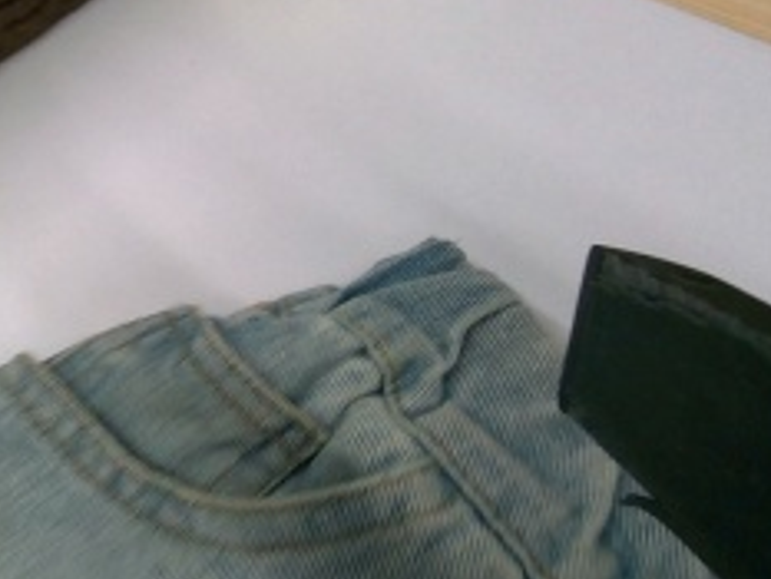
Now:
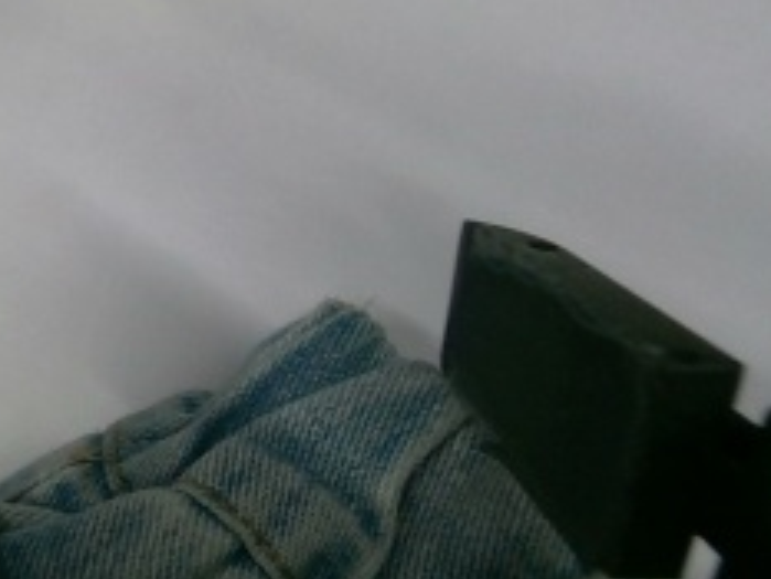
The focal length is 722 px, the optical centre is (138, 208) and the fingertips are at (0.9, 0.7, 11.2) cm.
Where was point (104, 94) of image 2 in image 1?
[279, 108]
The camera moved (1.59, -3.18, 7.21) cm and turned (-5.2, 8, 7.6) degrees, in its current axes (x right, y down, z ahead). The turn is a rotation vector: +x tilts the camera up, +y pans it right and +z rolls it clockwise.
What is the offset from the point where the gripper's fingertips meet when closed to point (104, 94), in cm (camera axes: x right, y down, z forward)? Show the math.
Same point in image 1: (279, 108)
Lens distortion: small
With the camera's turn undone = (279, 108) rotated by (5.2, -8, -7.6) degrees = (160, 31)
Shift in y = 31 - 94 = -63 px
Pixels from centre = 31 - 208 = -177 px
Depth = (focal length * move down - pixels from centre * move ahead) / shift = (722 * (-3.18) - (-177) * 7.21) / (-63) = (-2295.96 - (-1276.17)) / (-63) = -1019.79 / (-63) = 16.2 cm
Right of the camera = (x - centre x) * depth / focal length = (104 - 138) * 16.2 / 722 = -0.8 cm
Down from the camera = (y - centre y) * depth / focal length = (94 - 208) * 16.2 / 722 = -2.6 cm
Offset = (right, down, depth) - fingertips = (-0.8, -2.6, 16.2) - (0.9, 0.7, 11.2) = (-1.7, -3.3, 5.0) cm
Between the fingers? no
